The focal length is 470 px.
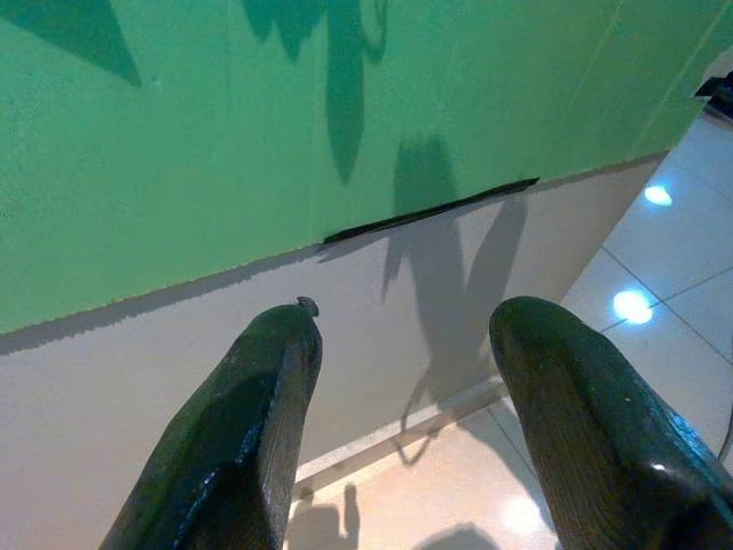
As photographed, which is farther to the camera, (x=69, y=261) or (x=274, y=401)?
(x=69, y=261)

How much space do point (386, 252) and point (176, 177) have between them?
18.0cm

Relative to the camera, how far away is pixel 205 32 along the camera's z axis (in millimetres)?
181

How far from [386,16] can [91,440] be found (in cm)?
35.5

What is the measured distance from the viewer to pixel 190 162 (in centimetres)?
21.8

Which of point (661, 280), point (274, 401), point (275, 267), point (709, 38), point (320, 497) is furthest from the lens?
point (661, 280)

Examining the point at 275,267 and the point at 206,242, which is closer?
the point at 206,242

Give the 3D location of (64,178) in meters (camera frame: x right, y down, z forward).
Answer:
(-0.129, -0.041, 0.195)

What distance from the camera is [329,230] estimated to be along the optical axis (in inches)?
12.04

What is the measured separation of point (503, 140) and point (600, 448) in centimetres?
29.5

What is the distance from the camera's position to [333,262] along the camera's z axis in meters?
0.338

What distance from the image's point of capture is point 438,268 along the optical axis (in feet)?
1.403

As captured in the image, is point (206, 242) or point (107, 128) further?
point (206, 242)

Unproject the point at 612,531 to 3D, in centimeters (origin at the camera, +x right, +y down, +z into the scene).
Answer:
(3.2, 3.4, 6.2)

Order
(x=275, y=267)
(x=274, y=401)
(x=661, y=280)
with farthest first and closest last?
1. (x=661, y=280)
2. (x=275, y=267)
3. (x=274, y=401)

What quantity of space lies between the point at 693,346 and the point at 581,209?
70.0 centimetres

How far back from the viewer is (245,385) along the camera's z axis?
0.229 ft

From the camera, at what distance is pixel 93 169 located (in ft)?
0.651

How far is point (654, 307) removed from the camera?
1.024m

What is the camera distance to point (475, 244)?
1.406 feet

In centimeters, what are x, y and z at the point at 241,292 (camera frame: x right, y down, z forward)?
(-8.7, 1.2, 30.9)

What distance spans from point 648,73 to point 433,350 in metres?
0.357

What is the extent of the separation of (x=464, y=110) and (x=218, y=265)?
0.175 metres
